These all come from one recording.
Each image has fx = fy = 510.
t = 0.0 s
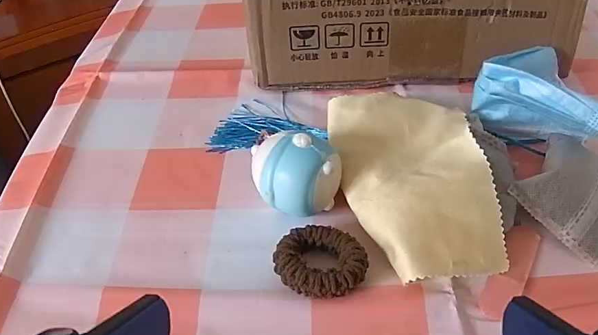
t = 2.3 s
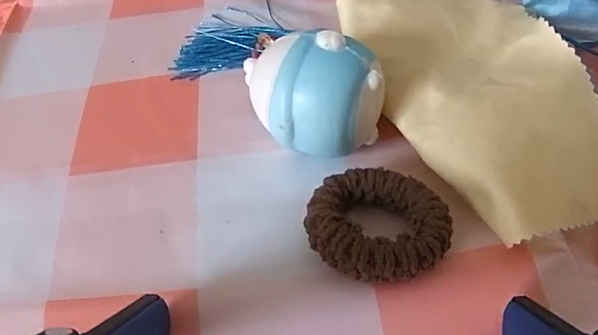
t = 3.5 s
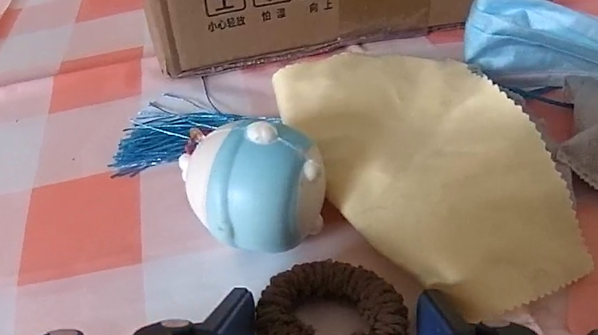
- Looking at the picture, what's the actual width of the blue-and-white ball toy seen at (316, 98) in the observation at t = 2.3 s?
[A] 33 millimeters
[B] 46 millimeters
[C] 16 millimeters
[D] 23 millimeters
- B
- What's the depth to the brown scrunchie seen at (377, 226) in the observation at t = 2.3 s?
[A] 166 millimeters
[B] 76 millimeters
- A
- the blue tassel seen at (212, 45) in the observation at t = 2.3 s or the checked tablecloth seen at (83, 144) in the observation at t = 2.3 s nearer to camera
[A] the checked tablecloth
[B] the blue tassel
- A
